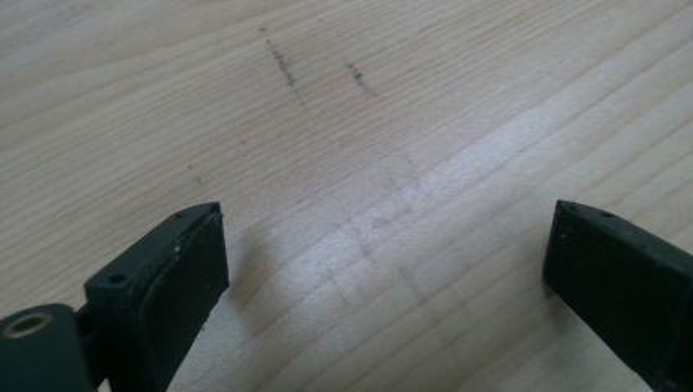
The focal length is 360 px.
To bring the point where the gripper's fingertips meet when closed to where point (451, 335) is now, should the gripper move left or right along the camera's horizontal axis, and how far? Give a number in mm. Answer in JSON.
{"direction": "right", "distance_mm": 19}

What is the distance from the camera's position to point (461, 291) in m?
0.100

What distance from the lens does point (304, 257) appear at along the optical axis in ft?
0.353

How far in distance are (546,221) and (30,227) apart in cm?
16.7

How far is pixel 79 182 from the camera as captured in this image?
0.403 ft

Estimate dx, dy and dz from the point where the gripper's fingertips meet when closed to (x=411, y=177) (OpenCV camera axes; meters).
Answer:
(0.011, -0.013, -0.001)

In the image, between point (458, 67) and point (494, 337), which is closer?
point (494, 337)

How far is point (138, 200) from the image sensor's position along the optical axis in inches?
4.67

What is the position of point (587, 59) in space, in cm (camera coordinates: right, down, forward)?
(8.1, -4.6, 11.9)

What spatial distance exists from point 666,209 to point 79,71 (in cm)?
20.7

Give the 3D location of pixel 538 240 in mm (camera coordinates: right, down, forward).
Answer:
(56, 13, 103)

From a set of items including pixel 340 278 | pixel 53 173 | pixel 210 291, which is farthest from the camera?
pixel 53 173

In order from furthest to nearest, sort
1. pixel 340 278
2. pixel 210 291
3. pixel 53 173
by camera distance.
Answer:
pixel 53 173 → pixel 340 278 → pixel 210 291

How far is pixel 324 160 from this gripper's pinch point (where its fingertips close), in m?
0.026

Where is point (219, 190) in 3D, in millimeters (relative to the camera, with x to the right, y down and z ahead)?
(-42, -2, 117)

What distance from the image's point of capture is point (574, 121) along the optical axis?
0.113m

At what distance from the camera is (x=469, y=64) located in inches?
4.82

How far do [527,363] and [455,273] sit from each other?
29 mm

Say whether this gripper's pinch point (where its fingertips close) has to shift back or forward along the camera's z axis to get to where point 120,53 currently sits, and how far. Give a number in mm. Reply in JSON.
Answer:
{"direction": "forward", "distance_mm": 24}

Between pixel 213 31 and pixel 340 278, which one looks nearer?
pixel 340 278

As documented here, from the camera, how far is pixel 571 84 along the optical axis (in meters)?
0.117

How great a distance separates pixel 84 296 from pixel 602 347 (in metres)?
0.150

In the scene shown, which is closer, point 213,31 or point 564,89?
point 564,89

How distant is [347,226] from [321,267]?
0.048 feet

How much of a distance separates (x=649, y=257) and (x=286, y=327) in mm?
85

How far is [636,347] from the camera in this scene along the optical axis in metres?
0.066

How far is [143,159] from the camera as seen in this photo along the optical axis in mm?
123
